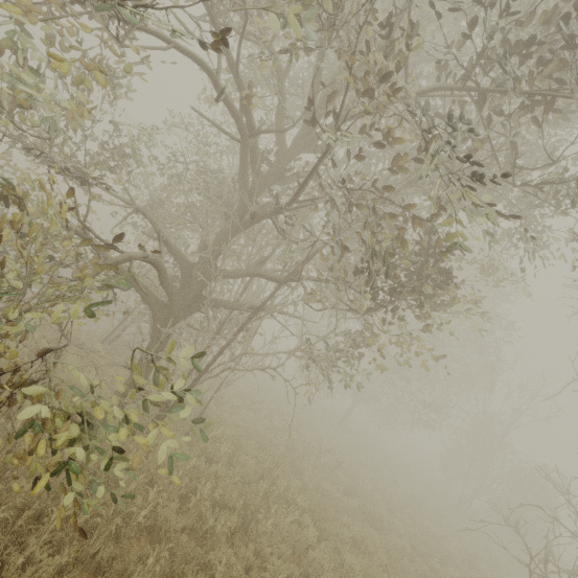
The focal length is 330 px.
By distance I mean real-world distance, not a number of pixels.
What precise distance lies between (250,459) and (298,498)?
159 cm

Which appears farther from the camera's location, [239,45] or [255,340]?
[255,340]

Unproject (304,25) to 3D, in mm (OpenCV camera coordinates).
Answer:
(120, -1978, 2433)

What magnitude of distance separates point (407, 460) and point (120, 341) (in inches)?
987

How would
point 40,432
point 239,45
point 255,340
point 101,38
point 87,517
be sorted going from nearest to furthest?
1. point 101,38
2. point 40,432
3. point 87,517
4. point 239,45
5. point 255,340

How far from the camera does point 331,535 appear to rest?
9.30 meters

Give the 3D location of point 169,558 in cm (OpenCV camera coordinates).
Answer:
(-174, 396, 513)

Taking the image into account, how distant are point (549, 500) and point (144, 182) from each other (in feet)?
97.5

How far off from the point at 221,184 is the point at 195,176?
2.40 ft

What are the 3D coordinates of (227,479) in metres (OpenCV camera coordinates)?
(-1.31, 4.06, 7.37)

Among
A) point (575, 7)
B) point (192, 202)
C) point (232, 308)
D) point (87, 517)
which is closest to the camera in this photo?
point (575, 7)

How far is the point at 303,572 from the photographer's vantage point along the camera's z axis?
6.89 m

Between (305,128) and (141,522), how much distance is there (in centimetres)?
785

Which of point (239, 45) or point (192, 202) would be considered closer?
point (239, 45)

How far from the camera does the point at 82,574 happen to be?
4.51m

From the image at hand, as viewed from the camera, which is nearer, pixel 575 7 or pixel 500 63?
pixel 575 7

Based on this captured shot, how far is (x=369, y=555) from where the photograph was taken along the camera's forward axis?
356 inches

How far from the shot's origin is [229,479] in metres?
7.93

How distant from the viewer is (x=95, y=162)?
6985 mm

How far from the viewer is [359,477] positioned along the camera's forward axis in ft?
47.9

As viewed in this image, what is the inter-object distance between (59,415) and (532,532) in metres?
29.4

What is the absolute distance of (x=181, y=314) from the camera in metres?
7.11
